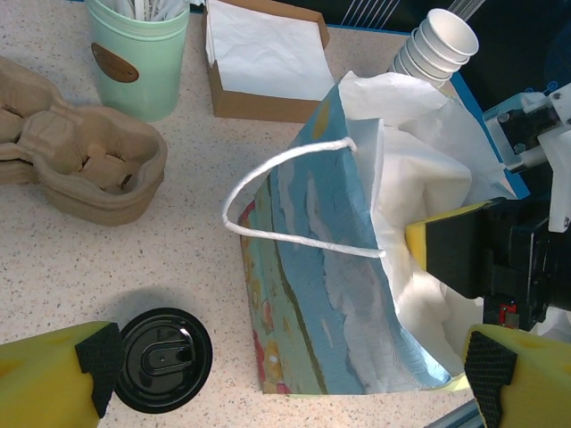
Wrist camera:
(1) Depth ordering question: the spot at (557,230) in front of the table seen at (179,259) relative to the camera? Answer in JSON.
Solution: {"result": true}
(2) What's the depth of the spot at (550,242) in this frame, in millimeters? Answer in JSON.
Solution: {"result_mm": 185}
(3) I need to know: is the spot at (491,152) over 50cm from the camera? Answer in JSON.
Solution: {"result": false}
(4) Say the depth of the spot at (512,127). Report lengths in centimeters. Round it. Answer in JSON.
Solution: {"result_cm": 19}
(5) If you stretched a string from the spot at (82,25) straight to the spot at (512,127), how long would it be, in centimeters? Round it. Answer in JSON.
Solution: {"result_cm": 57}
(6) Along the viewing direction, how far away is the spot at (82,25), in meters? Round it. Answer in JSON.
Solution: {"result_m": 0.50}
